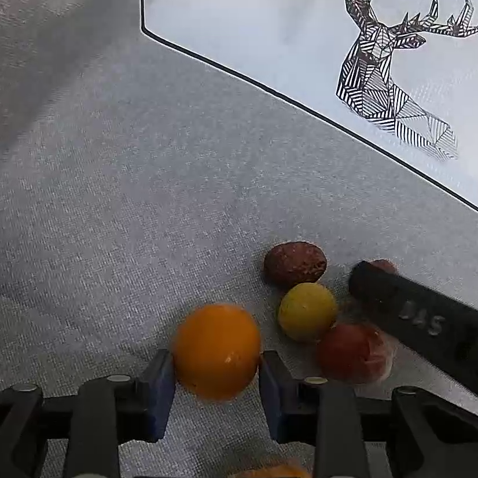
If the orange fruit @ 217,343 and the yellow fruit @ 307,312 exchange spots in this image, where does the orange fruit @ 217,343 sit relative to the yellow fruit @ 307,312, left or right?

right

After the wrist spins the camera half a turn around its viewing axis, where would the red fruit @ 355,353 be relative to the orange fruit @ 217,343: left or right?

left

